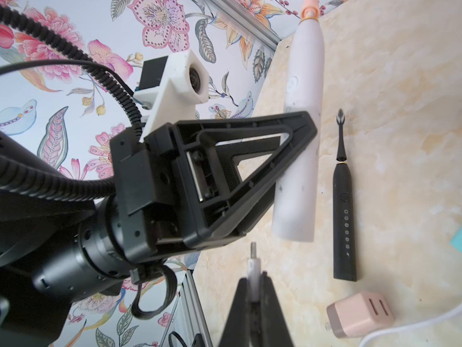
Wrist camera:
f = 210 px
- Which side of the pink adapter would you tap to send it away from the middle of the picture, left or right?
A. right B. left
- B
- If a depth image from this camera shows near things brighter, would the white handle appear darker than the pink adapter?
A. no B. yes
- A
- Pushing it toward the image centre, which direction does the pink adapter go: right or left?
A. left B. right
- A
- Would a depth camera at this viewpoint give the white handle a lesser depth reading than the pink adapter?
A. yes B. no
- A
